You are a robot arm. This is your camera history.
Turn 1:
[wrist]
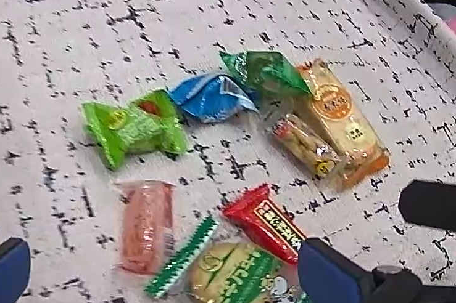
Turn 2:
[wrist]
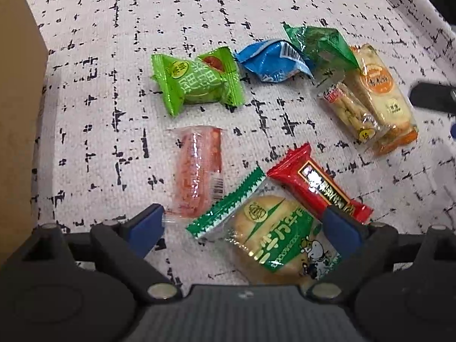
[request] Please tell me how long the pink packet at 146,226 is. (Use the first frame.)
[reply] My estimate is 5.3 centimeters.
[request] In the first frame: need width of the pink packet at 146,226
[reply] Best guess: 2.9 centimeters.
